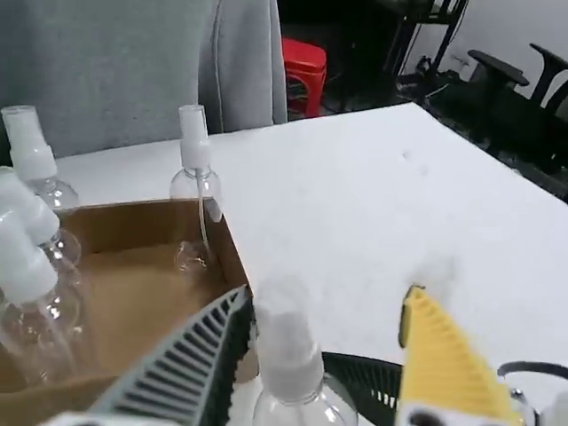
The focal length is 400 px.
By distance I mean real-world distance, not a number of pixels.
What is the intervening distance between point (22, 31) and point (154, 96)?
149 mm

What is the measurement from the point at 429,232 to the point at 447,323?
372mm

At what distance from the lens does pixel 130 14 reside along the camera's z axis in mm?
425

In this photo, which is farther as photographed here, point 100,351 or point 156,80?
point 156,80

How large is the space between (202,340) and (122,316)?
266 millimetres

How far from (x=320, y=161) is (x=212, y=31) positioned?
8.22 inches

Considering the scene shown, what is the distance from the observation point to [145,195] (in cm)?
44.4

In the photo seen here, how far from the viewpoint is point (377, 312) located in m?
0.370

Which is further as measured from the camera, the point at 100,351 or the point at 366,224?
the point at 366,224

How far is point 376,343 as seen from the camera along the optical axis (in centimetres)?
34.8

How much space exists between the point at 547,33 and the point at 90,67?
7.181 ft

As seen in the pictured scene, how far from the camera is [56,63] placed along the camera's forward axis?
420 millimetres

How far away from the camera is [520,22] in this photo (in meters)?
2.011

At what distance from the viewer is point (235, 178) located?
48.0 centimetres

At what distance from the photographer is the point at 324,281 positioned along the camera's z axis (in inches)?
15.24

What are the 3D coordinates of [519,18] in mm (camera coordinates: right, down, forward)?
(1175, -990, 2008)

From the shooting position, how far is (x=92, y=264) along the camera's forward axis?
37.1 centimetres

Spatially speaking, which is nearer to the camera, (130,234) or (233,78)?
(130,234)

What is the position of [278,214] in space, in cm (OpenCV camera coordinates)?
(-0.8, -0.1, 44.3)

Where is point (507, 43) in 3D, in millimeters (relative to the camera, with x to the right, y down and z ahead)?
(1158, -895, 2097)

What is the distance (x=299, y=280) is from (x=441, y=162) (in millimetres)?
311
